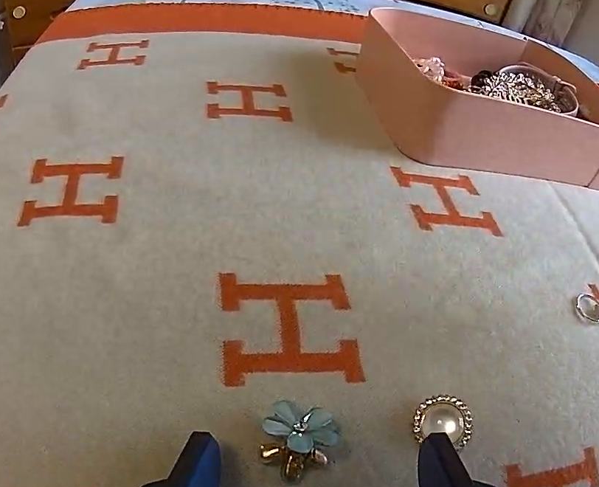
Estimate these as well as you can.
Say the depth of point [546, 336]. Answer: about 17 cm
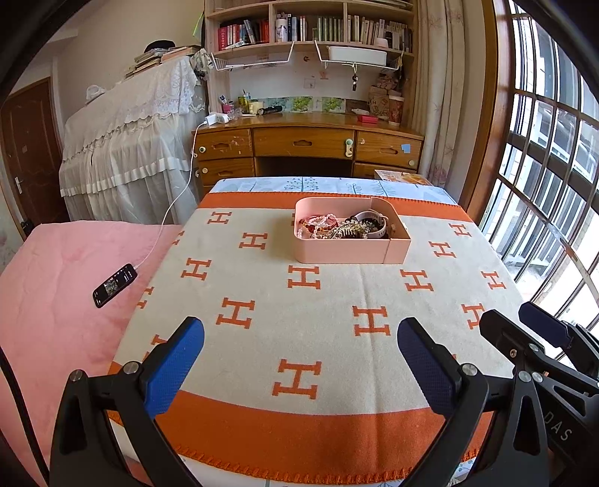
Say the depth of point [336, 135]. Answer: about 96 cm
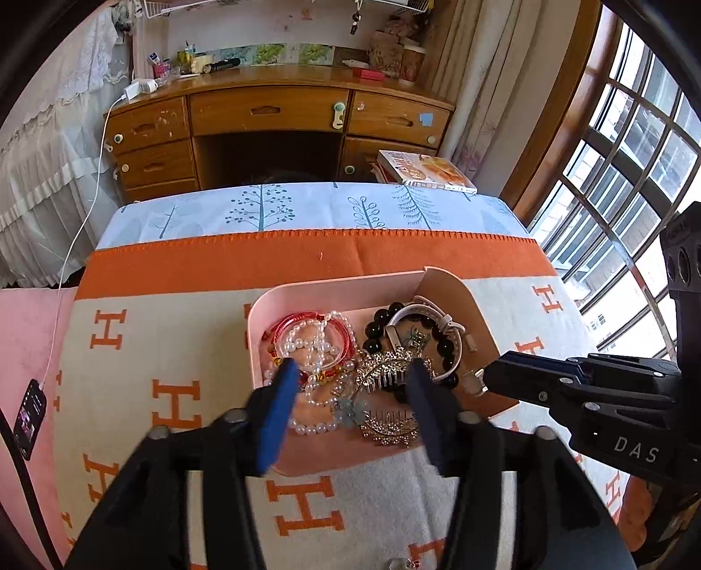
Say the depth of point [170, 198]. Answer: about 30 cm
